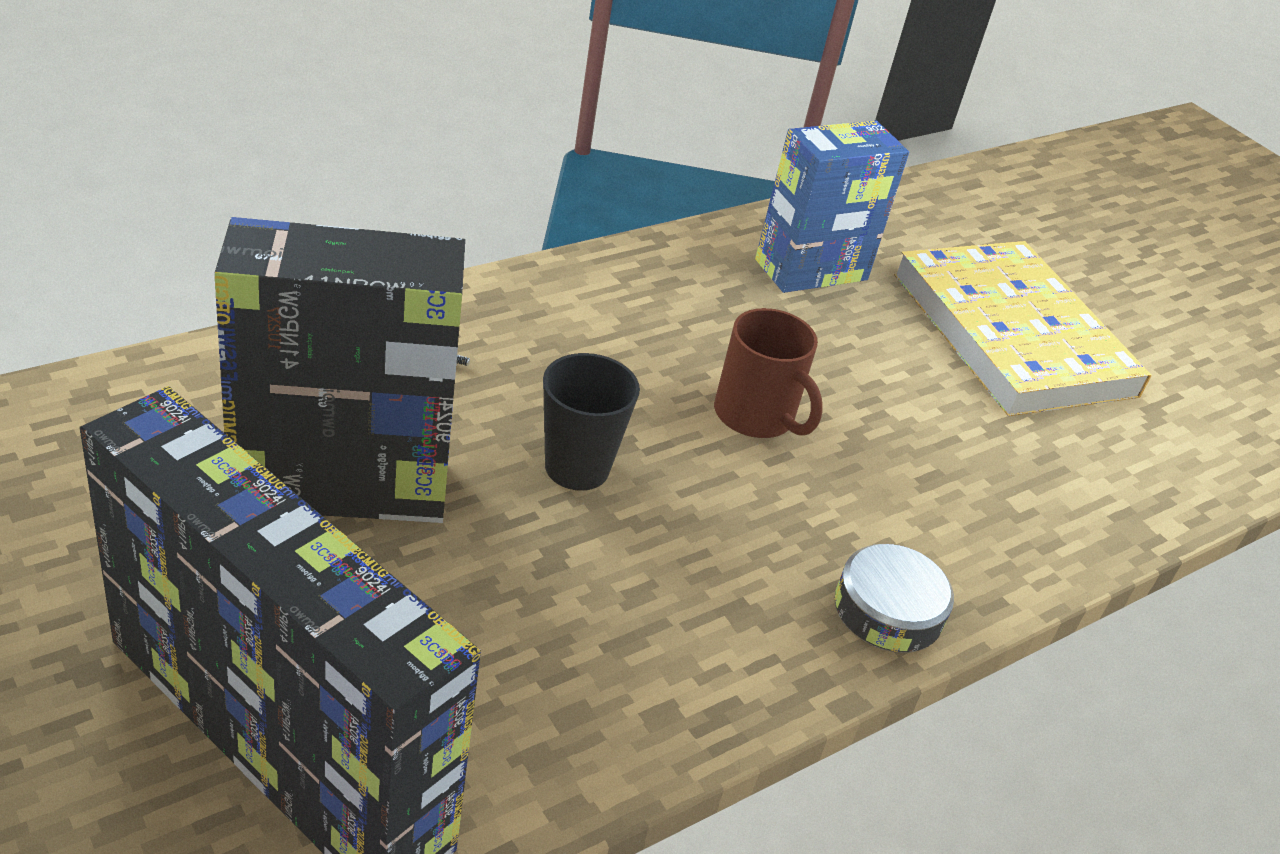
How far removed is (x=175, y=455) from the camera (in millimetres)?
772

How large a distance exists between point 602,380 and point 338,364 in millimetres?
236

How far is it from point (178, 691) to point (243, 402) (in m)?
0.203

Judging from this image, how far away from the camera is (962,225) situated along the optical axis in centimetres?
149.1

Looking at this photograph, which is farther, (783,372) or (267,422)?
(783,372)

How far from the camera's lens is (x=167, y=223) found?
279.4cm

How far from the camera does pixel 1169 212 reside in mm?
1588

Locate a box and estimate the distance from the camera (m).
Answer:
[830,204], 1.283 m

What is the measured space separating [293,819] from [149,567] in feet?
0.577

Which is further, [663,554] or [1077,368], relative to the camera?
[1077,368]

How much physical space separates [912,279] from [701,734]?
0.616 meters

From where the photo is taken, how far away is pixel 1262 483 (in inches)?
48.37

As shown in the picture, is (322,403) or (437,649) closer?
(437,649)

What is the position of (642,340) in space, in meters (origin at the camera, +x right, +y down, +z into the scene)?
(0.002, -0.080, 1.245)

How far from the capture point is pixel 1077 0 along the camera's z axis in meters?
4.518

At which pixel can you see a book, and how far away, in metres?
(1020, 328), 1.304 metres

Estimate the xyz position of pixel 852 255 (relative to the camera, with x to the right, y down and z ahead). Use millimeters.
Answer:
(211, -170, 1344)

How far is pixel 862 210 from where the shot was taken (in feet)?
4.288

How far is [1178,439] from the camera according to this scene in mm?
1259
